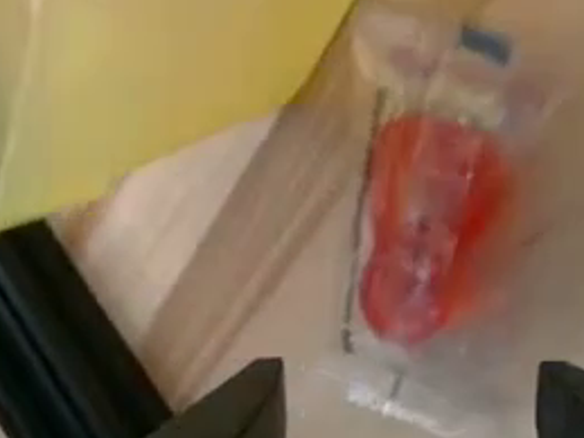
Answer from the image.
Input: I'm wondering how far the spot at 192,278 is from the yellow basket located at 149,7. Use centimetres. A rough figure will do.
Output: ~11 cm
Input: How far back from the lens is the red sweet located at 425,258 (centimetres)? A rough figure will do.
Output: ~13 cm
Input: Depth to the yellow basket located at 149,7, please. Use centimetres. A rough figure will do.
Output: ~10 cm
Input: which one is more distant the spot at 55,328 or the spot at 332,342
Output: the spot at 55,328
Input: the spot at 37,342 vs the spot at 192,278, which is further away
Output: the spot at 37,342
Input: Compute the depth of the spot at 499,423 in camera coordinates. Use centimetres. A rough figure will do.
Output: ~14 cm
